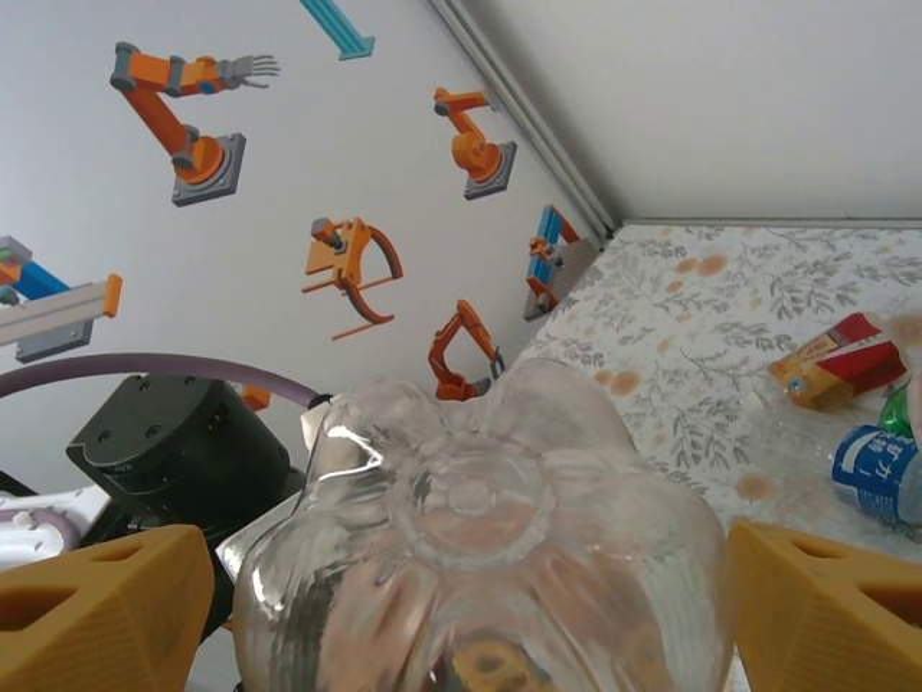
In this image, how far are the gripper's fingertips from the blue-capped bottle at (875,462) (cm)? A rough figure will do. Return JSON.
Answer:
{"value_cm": 43}
